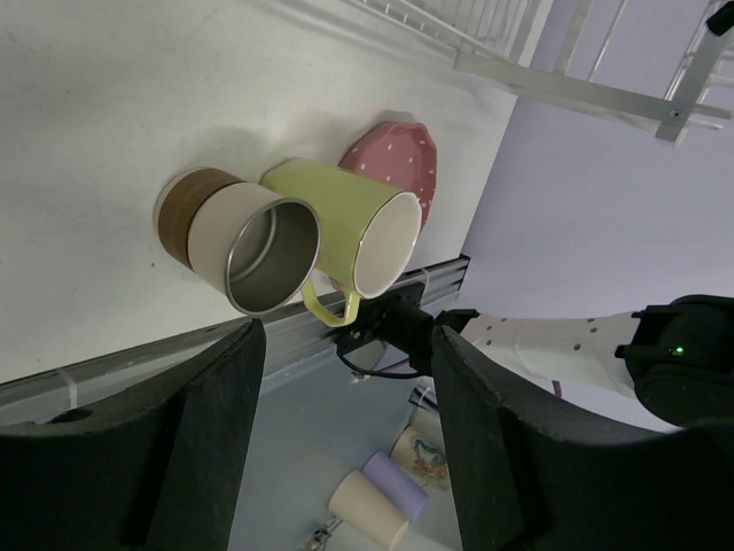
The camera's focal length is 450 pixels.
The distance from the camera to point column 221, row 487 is 10.8 centimetres.
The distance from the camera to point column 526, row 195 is 77.5 centimetres.
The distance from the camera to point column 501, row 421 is 7.4 centimetres.
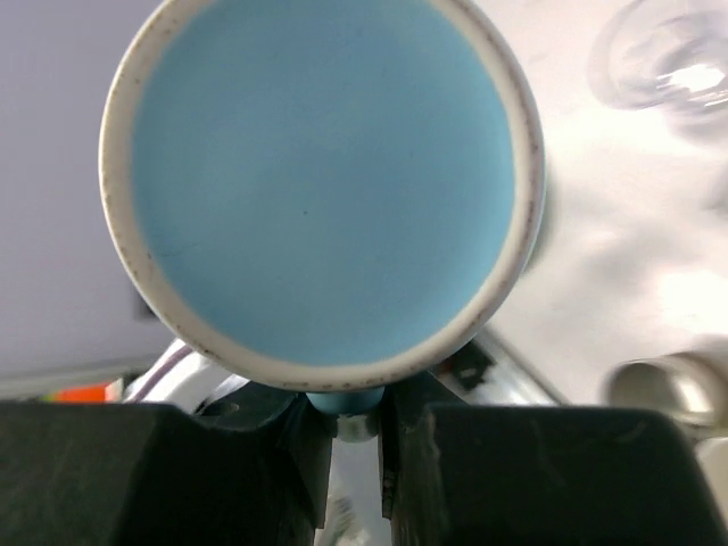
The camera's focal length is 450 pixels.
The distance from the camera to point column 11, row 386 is 68.8 centimetres.
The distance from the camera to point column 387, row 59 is 7.5 centimetres.
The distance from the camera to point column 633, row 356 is 43.3 centimetres.
